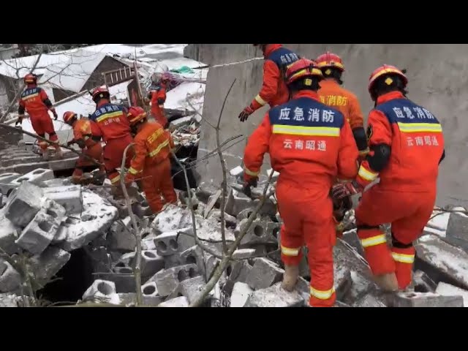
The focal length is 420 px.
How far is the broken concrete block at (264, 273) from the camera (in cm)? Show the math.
Edge pixels: (247, 273), (282, 273)
Physical size ≈ 30.5 cm
Size in the image = 282 - 247 = 35 px
Depth = focal length * physical size / size in the image = 420 * 30.5 / 35 = 366.0 cm
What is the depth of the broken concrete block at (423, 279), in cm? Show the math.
Edge pixels: (412, 283), (437, 284)
Physical size ≈ 22.1 cm
Size in the image = sqrt((437 - 412)^2 + (284 - 283)^2) = 25 px
Depth = focal length * physical size / size in the image = 420 * 22.1 / 25 = 371.3 cm
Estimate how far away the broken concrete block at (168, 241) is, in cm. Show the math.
Edge pixels: (153, 243), (178, 243)
Physical size ≈ 28.1 cm
Size in the image = 178 - 153 = 25 px
Depth = focal length * physical size / size in the image = 420 * 28.1 / 25 = 472.1 cm
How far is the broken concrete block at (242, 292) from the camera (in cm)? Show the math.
Edge pixels: (241, 282), (241, 307)
Physical size ≈ 21.5 cm
Size in the image = 307 - 282 = 25 px
Depth = focal length * physical size / size in the image = 420 * 21.5 / 25 = 361.2 cm
